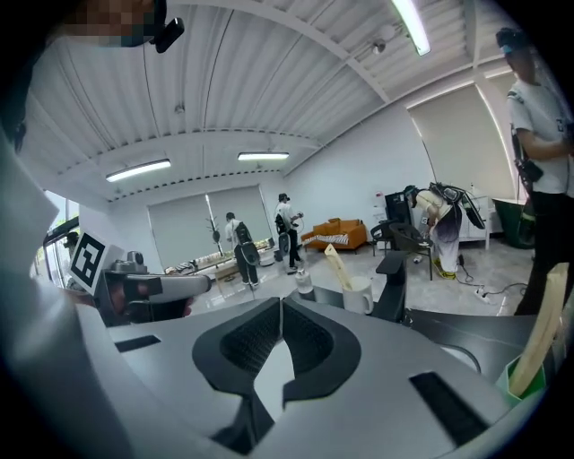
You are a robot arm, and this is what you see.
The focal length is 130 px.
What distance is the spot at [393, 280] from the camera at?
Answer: The spot at [393, 280] sits about 0.23 meters away.
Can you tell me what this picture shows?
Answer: A fisheye view over a gripper shows a bright white room where several people are standing or bending near furniture, with an orange sofa by the back wall.
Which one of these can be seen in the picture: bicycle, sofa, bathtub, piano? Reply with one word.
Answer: Sofa
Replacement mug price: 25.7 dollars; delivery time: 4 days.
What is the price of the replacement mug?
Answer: 25.7 dollars
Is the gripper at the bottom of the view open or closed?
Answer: Slightly open
